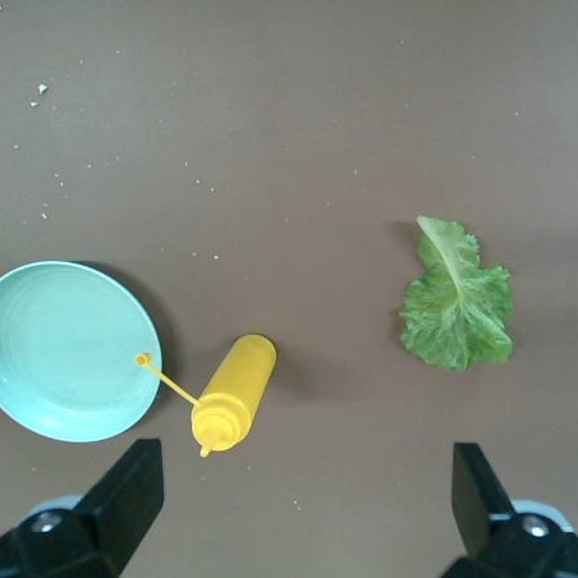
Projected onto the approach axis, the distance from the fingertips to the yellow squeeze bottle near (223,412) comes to 20.7 cm.
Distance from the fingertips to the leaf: 34.7 cm.
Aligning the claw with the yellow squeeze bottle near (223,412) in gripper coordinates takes 8.0 cm left and 7.1 cm down.
